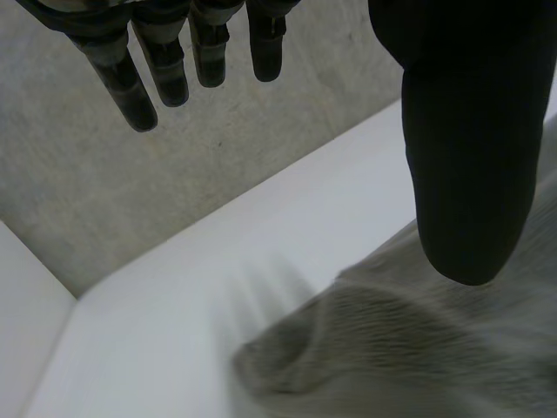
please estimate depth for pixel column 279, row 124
~63.1 centimeters

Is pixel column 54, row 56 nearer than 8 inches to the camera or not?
No

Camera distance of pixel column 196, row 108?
~58.0 centimeters

